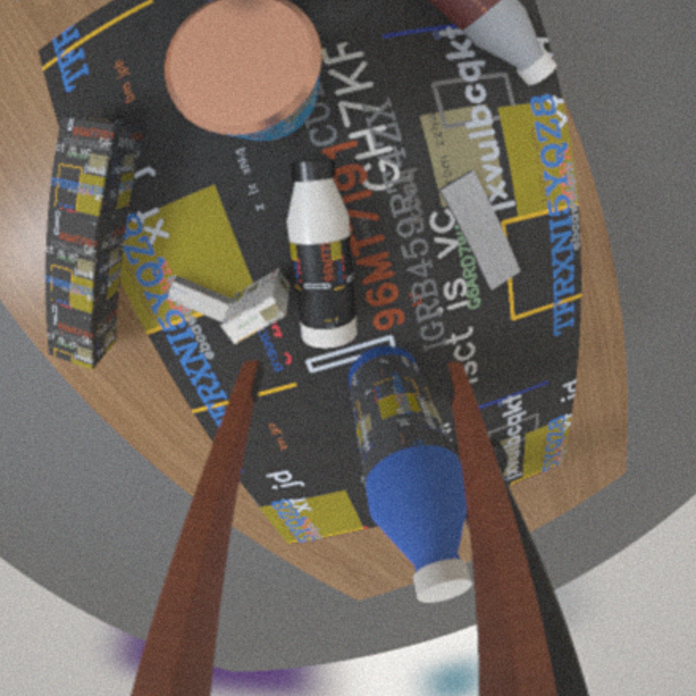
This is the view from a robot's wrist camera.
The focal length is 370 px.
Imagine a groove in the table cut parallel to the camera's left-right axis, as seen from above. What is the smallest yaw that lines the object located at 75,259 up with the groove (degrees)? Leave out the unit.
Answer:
70
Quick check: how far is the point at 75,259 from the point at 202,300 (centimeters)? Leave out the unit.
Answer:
10.7
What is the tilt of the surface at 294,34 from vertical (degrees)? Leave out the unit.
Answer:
90
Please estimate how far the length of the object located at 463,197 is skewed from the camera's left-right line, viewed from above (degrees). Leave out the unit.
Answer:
57
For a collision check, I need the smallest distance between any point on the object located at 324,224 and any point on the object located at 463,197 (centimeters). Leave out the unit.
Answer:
7.7
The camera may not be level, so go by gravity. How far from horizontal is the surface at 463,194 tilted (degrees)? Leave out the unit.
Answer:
0
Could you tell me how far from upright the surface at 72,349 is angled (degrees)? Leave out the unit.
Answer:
90
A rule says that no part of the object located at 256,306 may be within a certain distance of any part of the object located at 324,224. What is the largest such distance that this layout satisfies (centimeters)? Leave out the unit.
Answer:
0.6
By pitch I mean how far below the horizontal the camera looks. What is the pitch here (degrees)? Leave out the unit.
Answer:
59
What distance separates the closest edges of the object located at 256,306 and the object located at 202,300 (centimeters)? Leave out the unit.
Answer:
0.5
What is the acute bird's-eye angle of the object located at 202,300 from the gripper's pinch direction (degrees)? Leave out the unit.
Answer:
28
